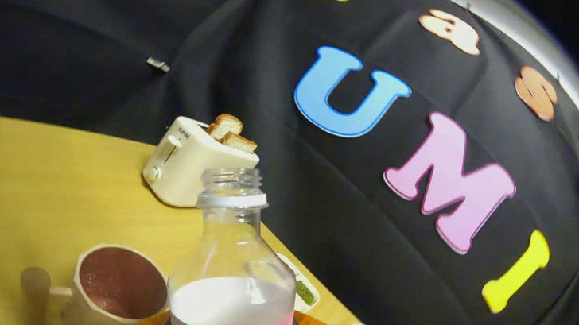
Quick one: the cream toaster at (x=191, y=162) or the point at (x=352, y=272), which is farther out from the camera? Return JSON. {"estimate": "point at (x=352, y=272)"}
